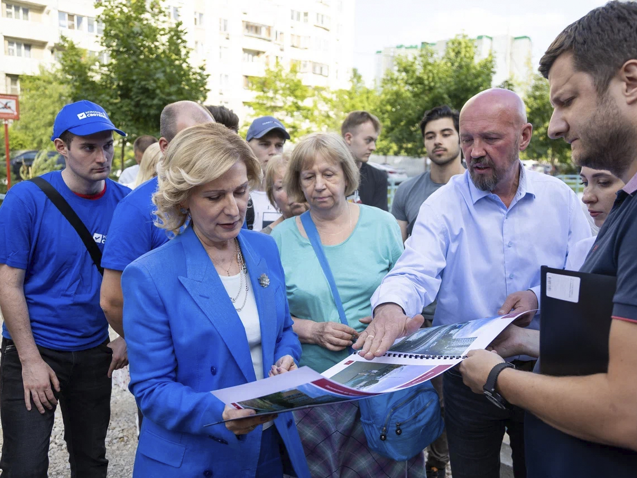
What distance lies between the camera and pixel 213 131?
2256 millimetres

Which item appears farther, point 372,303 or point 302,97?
point 302,97

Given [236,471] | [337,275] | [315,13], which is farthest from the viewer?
[315,13]

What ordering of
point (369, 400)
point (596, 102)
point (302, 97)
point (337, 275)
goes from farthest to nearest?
point (302, 97) → point (337, 275) → point (369, 400) → point (596, 102)

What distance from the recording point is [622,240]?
1.32m

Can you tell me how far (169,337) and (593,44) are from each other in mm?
1622

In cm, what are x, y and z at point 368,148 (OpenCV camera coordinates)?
(55, -99, 623)

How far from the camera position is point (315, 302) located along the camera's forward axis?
9.66ft

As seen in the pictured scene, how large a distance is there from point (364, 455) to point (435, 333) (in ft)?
2.96

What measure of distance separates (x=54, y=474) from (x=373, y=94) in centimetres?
3905

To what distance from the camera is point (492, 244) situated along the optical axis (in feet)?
8.64

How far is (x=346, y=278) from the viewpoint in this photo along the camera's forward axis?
300cm

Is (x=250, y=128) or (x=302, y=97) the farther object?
(x=302, y=97)

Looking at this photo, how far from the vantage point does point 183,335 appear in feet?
6.73

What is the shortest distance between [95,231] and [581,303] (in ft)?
8.47

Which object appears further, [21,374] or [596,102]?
[21,374]

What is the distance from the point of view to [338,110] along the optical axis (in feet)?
127

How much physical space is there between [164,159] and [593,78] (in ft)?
5.16

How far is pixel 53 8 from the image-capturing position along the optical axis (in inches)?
1688

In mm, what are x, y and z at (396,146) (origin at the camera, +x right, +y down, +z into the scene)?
(4765, -5654, 34753)

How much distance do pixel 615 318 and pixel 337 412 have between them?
68.1 inches

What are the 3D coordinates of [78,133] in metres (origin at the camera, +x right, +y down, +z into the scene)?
(-1.32, -0.58, 3.14)

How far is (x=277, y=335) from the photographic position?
2.40 metres
